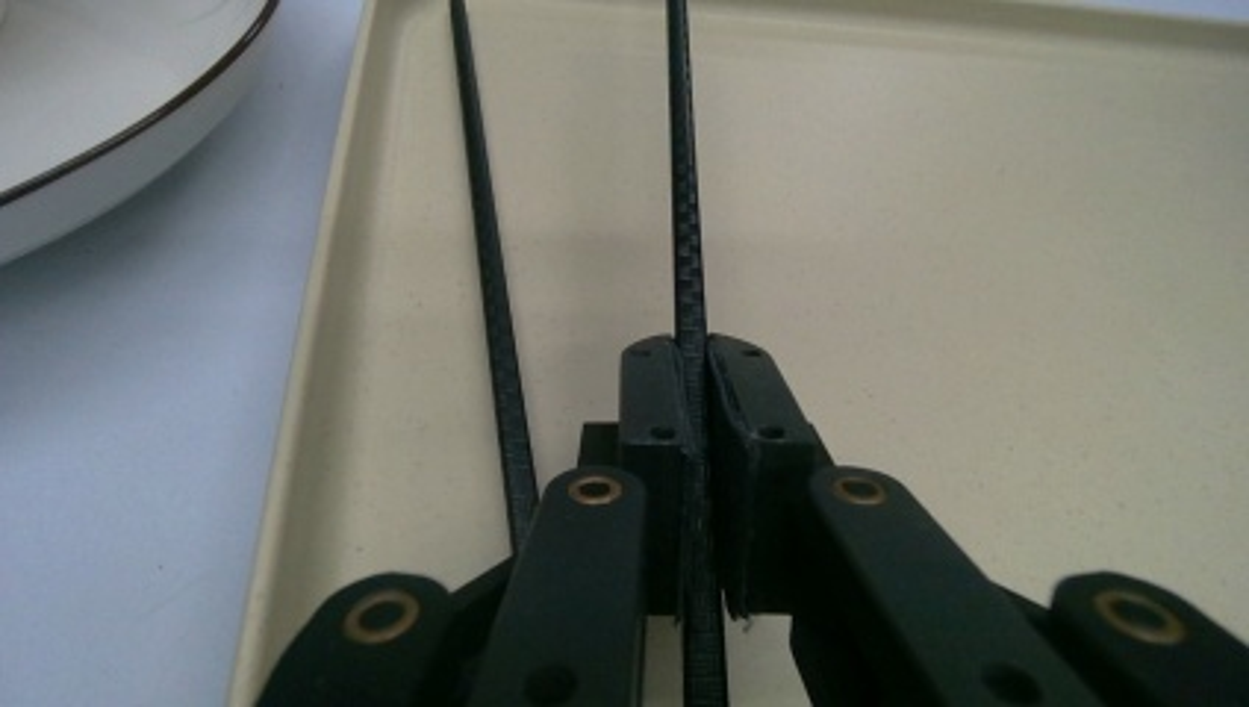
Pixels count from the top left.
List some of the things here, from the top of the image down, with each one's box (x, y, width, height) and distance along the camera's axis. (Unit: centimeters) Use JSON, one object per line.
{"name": "beige tray", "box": [233, 0, 1016, 704], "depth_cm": 16.2}
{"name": "white bowl", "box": [0, 0, 277, 262], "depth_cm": 13.9}

